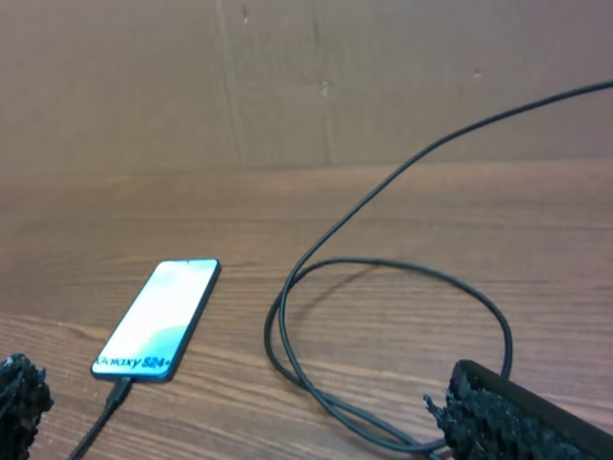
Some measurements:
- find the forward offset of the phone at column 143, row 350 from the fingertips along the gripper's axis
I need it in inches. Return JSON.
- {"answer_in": 8.1}
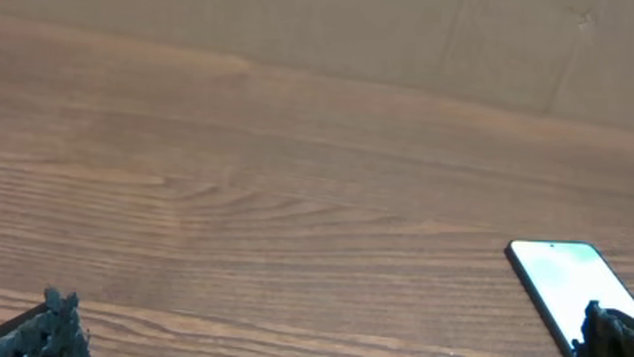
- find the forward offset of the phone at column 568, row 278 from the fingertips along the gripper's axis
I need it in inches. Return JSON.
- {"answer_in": 8.7}
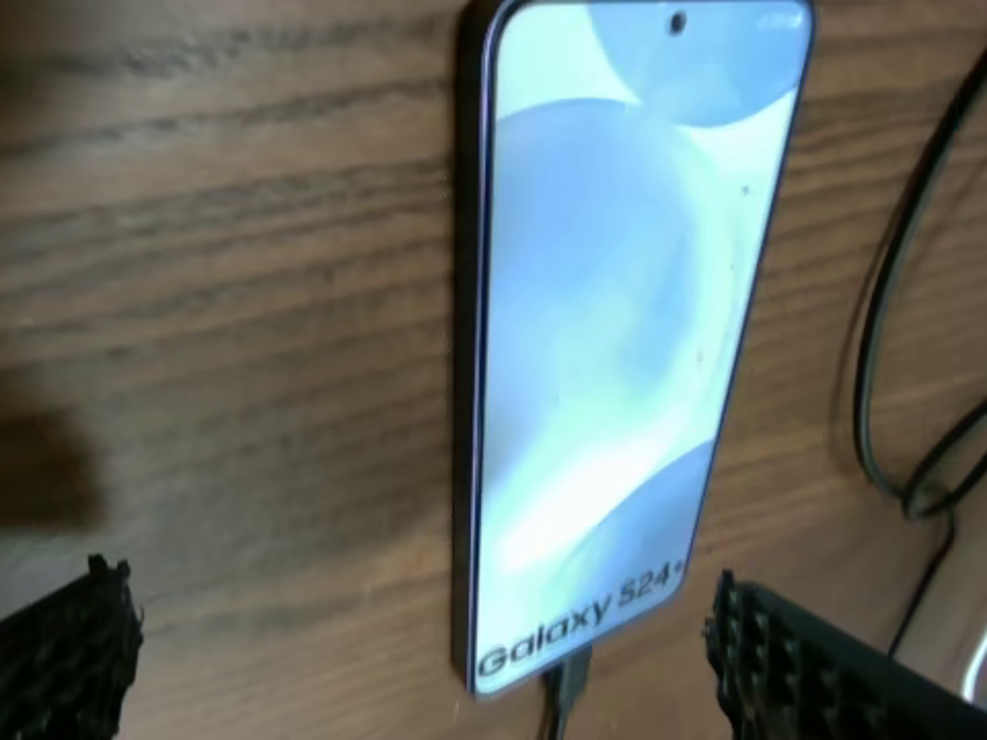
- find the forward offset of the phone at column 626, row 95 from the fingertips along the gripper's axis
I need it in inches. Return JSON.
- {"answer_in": 1.9}
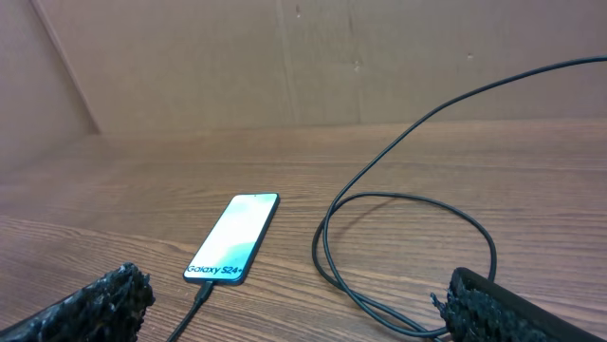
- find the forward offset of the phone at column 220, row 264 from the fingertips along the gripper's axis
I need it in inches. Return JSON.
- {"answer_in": 7.8}
